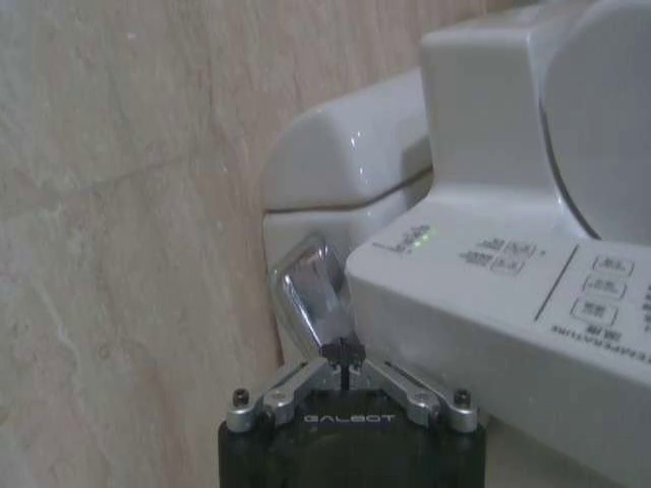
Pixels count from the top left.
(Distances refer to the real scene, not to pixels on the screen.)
The distance separating the point at x=276, y=224 and the point at x=84, y=58 is roughly 0.19 meters.
Between the point at x=527, y=64 and the point at x=145, y=427, the one that lies farther from the camera is the point at x=145, y=427.
The camera sees the point at x=276, y=224 at a depth of 0.34 meters.
The z-distance from the camera to the point at x=526, y=100 is 0.19 meters.
Between the point at x=20, y=192 and the point at x=151, y=31, the one that lies farther from the camera is the point at x=151, y=31.
The depth of the point at x=84, y=58 is 0.28 meters.
